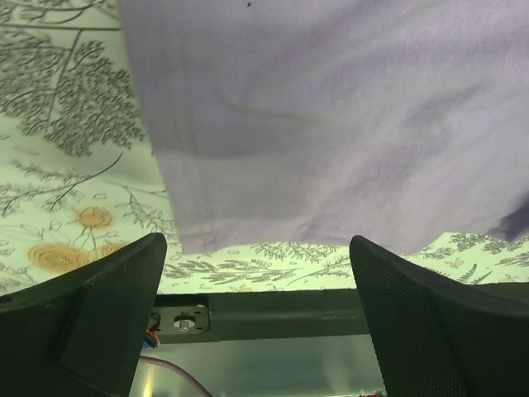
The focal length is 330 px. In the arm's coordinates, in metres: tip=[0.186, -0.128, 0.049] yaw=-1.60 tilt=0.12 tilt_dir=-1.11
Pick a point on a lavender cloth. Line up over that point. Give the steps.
Lavender cloth: pixel (322, 121)
Where the gripper would land: (248, 187)
Error right in the picture ≈ 0.034 m
Error up in the picture ≈ 0.040 m
Picture right, in the arm's axes = (cos(yaw), sin(yaw)) = (cos(-1.60), sin(-1.60)) = (-0.029, -1.000)
Picture up, in the arm's axes = (-sin(yaw), cos(yaw)) = (1.000, -0.029)
Move = error right × picture right + error up × picture up = 0.034 × (-0.029, -1.000) + 0.040 × (1.000, -0.029) = (0.039, -0.035) m
Goal = tip + move = (0.186, -0.128) + (0.039, -0.035) = (0.225, -0.163) m
Distance to move = √(0.039² + (-0.035)²) = 0.052 m
Lined up to begin with (within 0.02 m)? 0.052 ≥ 0.02, so no
